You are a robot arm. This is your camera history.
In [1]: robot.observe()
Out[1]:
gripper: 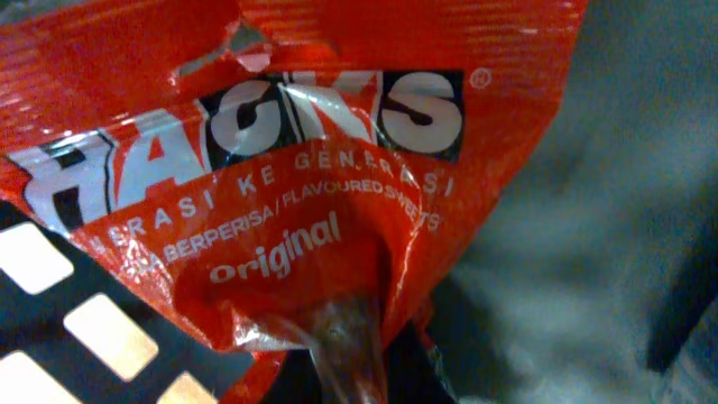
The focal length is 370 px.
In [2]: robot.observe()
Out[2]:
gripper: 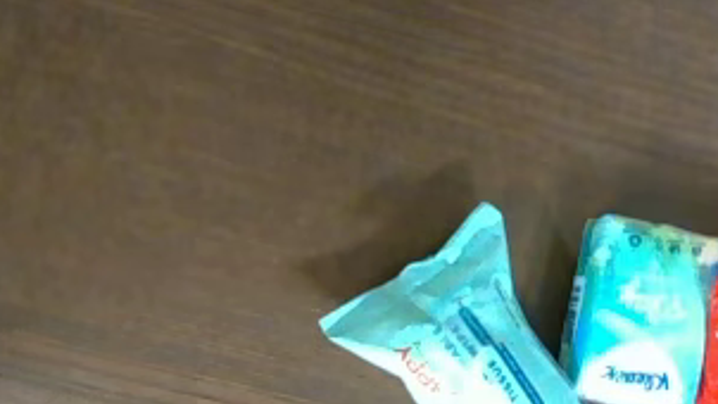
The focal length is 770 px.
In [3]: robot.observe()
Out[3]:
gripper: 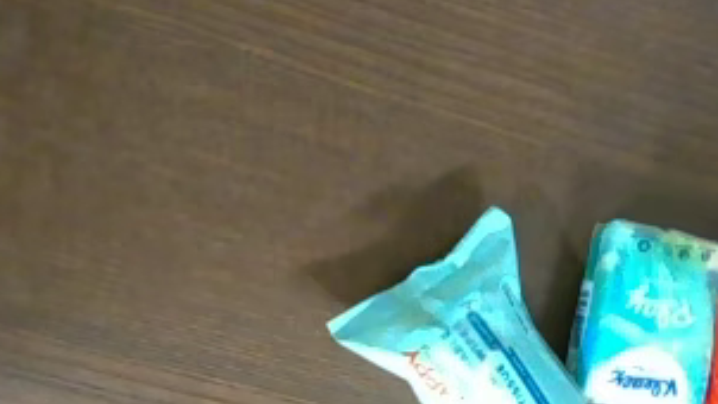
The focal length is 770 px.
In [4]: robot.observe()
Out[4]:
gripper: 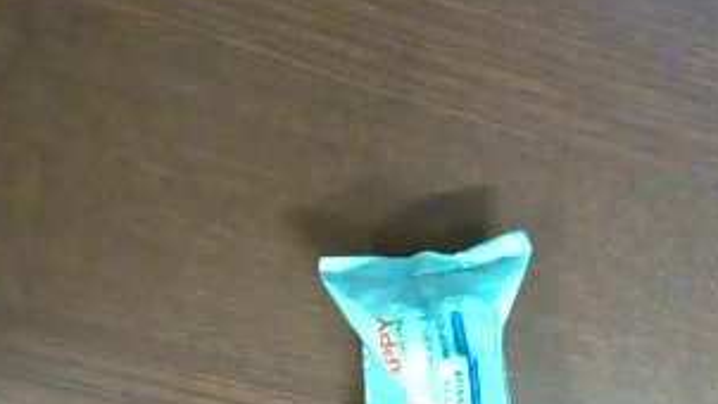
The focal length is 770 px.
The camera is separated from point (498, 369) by 0.308 meters.
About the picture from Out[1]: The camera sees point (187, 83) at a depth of 0.075 meters.
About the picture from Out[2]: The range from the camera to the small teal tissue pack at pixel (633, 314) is 0.319 meters.
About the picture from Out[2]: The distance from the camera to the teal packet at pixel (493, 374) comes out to 0.298 meters.
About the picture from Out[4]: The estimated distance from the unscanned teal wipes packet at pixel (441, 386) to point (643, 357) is 0.103 meters.
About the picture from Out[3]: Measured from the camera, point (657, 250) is 0.321 meters away.
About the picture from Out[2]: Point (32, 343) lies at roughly 0.331 meters from the camera.
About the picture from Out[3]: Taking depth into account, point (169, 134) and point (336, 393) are 0.137 meters apart.
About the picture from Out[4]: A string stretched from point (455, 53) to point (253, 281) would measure 0.132 meters.
